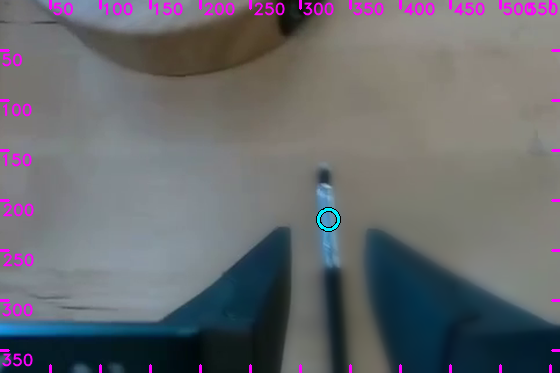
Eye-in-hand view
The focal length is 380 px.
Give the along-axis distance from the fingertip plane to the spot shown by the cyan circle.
Around 3.5 cm

